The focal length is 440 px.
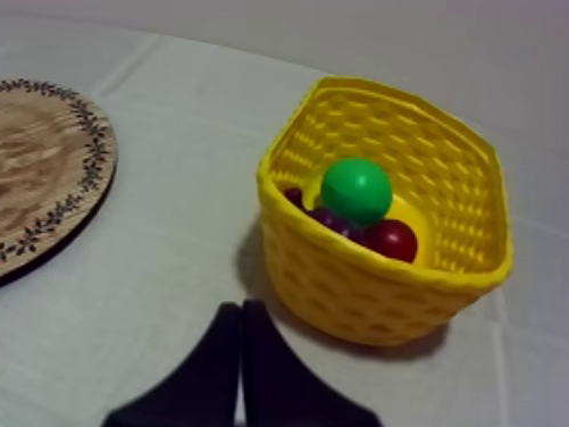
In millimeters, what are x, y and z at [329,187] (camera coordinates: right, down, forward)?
(38, -21, 366)

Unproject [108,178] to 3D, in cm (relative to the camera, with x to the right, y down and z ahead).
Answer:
(-15.0, -3.0, 35.5)

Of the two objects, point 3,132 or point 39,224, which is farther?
point 3,132

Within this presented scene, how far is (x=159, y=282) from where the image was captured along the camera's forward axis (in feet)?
1.021

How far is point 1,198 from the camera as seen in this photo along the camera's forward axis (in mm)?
322

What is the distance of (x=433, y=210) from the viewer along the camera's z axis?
0.413 metres

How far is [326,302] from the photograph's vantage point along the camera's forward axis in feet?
0.923

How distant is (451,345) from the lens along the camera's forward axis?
1.082 ft

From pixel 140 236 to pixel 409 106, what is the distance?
26.5 cm

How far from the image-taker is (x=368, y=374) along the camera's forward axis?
297 mm

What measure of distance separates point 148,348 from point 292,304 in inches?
4.13

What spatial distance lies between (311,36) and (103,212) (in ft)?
1.327

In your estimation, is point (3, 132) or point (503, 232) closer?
point (503, 232)

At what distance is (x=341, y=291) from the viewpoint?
266 mm

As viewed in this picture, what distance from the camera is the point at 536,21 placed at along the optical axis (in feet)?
1.744

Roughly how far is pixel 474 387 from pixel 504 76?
48.4 centimetres

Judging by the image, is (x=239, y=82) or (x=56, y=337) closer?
(x=56, y=337)

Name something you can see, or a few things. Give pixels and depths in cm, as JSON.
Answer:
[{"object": "green ball", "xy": [356, 190], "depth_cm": 36.0}, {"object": "basket", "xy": [377, 296], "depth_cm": 25.5}, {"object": "small red fruit", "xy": [390, 241], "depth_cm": 34.1}]
